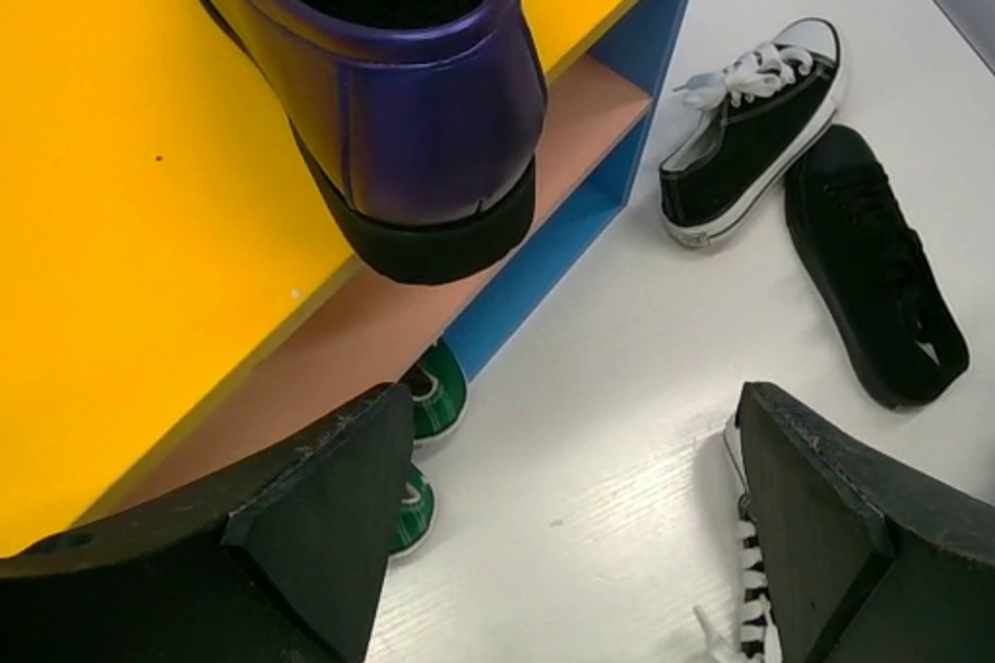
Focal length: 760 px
### Would you mind estimating how wide the all-black shoe located at 860,251 is? Use millimetres.
about 84 millimetres

### Can you tell me whether the all-black shoe located at 860,251 or the yellow board is closer to the camera?
the yellow board

### How much length does the all-black shoe located at 860,251 have? Use millimetres.
about 221 millimetres

### how far is it the yellow board located at 161,241 to the all-black shoe located at 860,251
Use millimetres.
about 474 millimetres

